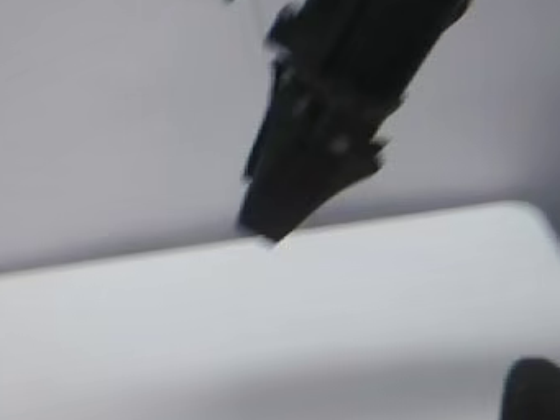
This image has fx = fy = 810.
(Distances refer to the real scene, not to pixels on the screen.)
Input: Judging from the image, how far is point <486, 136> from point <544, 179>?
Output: about 6.6 cm
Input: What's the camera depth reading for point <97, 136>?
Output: about 70.1 cm
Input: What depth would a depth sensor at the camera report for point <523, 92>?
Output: about 65.8 cm
